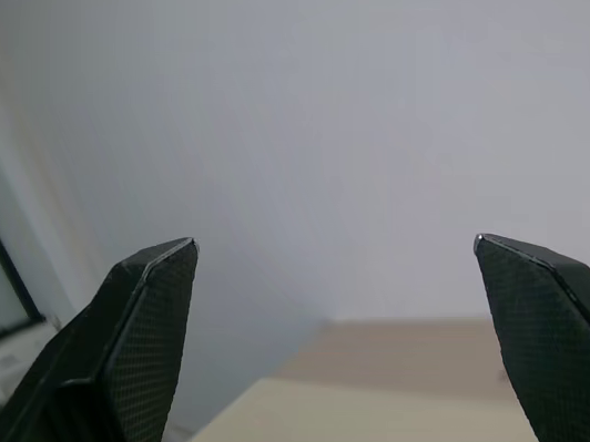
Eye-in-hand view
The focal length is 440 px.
The spot at (155, 318) appears at a camera distance of 0.073 meters.
The image puts the spot at (183, 150) at a depth of 0.876 meters.
The actual distance between the spot at (162, 65) and the spot at (123, 31) is close to 0.115 meters.
In camera coordinates, the spot at (244, 224) has a depth of 0.851 meters.
In the real scene, the spot at (183, 150) and the spot at (191, 163) are separated by 0.031 meters, point to point.
